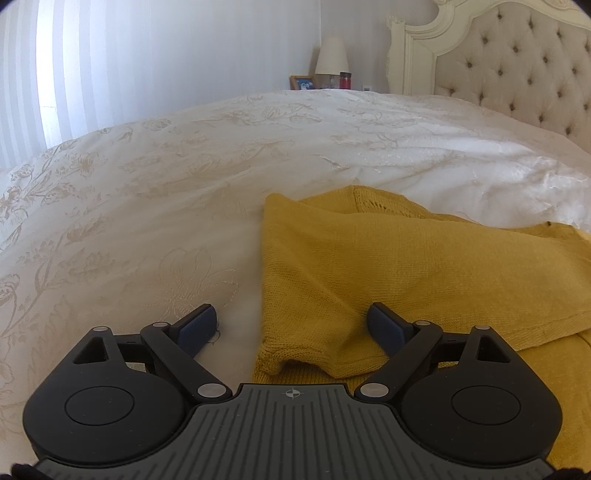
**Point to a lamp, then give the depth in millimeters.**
(331, 55), 1281 mm

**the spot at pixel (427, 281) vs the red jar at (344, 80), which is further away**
the red jar at (344, 80)

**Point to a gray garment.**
gray garment not visible

